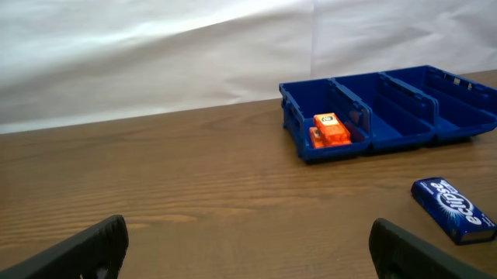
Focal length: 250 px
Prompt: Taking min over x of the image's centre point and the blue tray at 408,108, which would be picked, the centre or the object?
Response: the centre

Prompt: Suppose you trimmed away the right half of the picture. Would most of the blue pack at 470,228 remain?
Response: no

